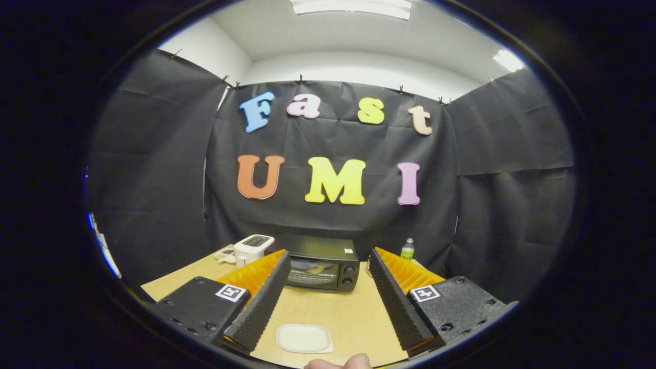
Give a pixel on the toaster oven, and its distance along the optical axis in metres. [322, 263], 0.491 m
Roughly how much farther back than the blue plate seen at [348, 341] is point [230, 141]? no blue plate in view
